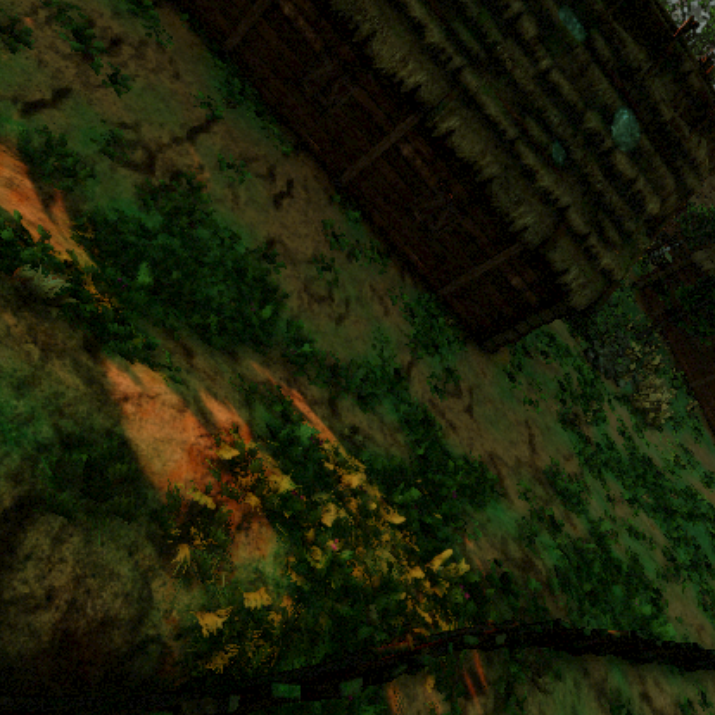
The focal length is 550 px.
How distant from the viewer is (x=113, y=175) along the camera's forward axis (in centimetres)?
887

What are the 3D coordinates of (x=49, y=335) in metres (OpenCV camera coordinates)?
(-2.68, -0.22, 4.93)

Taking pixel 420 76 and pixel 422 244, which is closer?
pixel 420 76

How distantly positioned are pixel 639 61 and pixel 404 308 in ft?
26.9

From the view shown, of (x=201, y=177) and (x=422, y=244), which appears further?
(x=422, y=244)

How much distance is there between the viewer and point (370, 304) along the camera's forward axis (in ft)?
41.0

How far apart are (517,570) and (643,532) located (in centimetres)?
787

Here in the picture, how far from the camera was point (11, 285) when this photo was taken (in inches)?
197

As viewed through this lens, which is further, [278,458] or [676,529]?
[676,529]

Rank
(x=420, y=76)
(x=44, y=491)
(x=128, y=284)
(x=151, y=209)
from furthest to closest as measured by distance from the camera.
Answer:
(x=420, y=76) → (x=151, y=209) → (x=128, y=284) → (x=44, y=491)

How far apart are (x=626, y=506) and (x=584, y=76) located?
11.6 meters

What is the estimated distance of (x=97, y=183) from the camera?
8614 millimetres

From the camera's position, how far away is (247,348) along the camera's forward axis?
936 cm

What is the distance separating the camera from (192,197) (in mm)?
9916

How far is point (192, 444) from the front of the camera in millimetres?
5628

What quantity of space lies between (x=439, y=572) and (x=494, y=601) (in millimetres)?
1505

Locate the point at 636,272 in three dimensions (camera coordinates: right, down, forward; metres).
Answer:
(15.83, -4.93, 30.40)

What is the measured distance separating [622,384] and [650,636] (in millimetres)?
13100

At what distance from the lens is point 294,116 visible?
42.4ft

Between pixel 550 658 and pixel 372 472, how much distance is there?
3860 millimetres

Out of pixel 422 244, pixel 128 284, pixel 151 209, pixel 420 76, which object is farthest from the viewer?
pixel 422 244

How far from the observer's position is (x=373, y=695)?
576cm

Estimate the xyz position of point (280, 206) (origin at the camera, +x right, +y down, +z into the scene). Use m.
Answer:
(-1.63, -3.28, 11.62)
